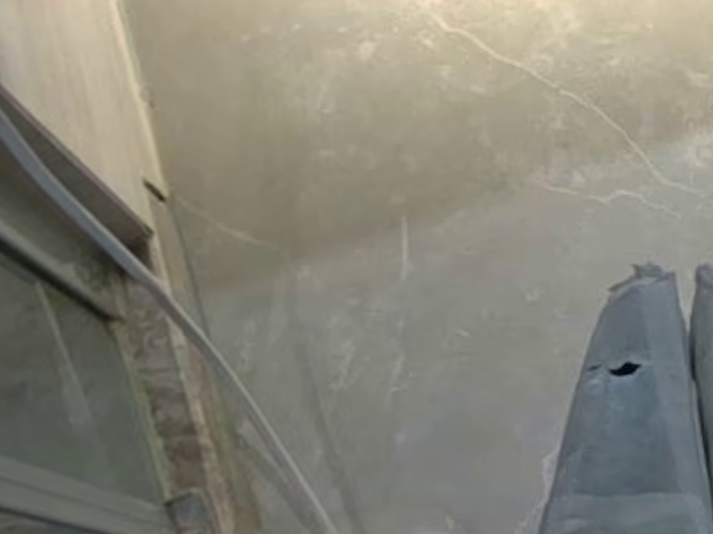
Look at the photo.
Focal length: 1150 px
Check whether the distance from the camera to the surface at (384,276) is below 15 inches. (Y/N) N
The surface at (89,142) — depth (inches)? ~23.4 inches
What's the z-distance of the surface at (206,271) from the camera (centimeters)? ~69.4 centimeters
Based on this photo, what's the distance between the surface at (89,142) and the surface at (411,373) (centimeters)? ~20.4 centimeters
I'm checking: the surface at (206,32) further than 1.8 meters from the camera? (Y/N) N
